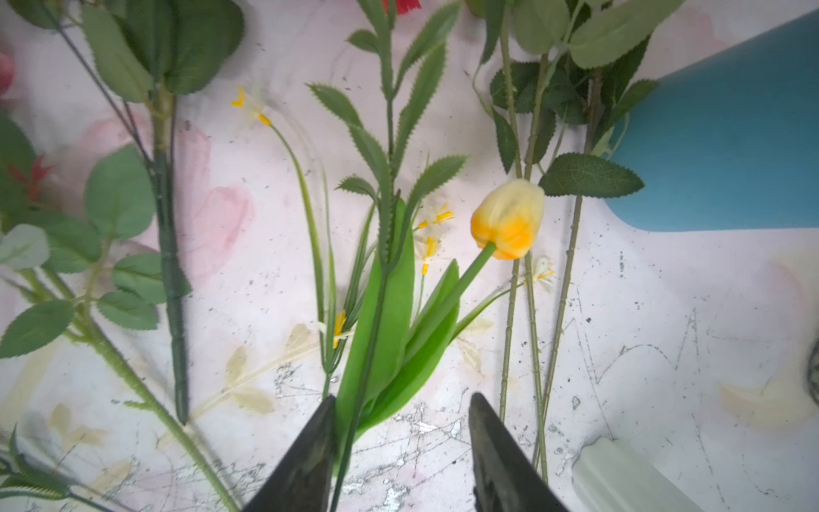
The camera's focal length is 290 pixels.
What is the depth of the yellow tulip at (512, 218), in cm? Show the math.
Actual span ≈ 3.0 cm
Edges: (483, 200), (536, 234)
Span in pixels = √((536 - 483)² + (234 - 200)²) = 63 px
Distance = focal length · actual span / span in pixels = 290 · 3.0 / 63 = 13.8 cm
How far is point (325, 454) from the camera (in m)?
0.079
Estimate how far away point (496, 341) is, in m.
0.219
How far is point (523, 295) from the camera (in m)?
0.219
